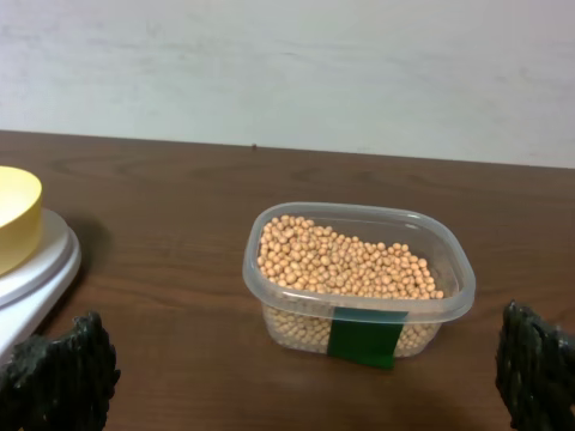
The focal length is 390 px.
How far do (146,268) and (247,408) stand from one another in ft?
0.552

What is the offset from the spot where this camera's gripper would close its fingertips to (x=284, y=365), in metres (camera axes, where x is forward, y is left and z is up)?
(0.183, 0.004, -0.073)

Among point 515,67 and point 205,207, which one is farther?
point 515,67

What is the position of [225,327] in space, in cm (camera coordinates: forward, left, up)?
(30.5, 4.8, -8.7)

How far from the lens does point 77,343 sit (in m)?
0.086

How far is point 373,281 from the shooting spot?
27.6cm

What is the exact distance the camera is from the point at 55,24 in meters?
0.526

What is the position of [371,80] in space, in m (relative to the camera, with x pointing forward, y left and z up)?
(0.553, -0.121, 0.193)

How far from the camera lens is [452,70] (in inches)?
21.38

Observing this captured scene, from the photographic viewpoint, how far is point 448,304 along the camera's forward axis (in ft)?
0.784

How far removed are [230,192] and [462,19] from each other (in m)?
0.385

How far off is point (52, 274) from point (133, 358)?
3.86 inches

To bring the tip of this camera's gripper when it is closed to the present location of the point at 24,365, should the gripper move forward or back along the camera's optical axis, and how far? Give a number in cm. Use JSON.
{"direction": "back", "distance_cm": 2.2}

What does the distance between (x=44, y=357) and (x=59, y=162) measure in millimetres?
536

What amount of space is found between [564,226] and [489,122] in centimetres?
19.6

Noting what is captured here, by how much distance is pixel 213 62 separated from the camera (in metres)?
0.546

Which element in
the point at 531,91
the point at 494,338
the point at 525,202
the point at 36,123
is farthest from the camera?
the point at 36,123

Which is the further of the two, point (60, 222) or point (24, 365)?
point (60, 222)

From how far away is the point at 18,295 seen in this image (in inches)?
11.14

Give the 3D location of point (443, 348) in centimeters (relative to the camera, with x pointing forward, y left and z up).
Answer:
(29.9, -12.2, -10.4)

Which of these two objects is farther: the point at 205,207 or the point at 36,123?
the point at 36,123

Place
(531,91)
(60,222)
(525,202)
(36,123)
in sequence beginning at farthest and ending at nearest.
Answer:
(36,123)
(531,91)
(525,202)
(60,222)

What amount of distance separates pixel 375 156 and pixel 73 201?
1.386ft

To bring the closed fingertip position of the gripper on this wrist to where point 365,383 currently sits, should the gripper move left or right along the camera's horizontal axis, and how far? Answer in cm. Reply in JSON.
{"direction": "right", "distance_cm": 5.3}

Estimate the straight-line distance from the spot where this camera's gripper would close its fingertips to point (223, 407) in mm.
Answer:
183

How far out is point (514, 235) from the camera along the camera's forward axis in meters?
0.444

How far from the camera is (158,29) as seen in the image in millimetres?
526
